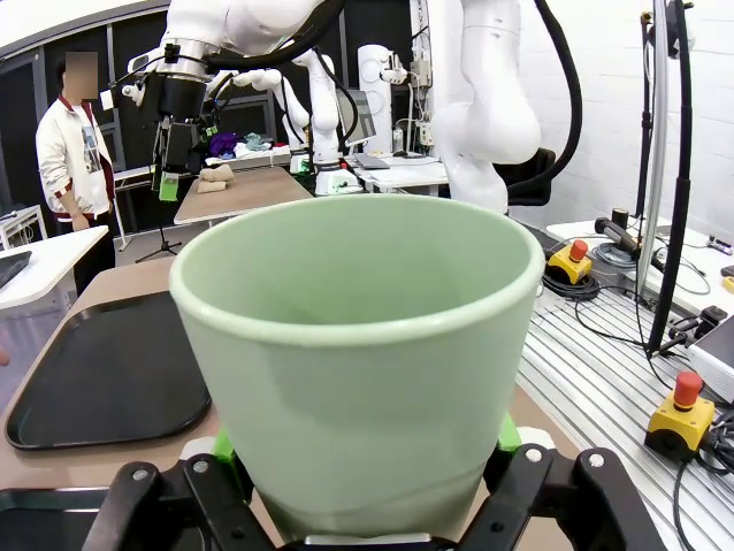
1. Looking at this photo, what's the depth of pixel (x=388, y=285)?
0.136 m.
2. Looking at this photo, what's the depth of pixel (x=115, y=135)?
3.873 m.
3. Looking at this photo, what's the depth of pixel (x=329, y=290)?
0.135 m.
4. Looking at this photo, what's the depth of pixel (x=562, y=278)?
0.893 m.
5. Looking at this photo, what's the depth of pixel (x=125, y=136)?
3.944 m.
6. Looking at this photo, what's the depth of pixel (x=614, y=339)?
0.690 m.
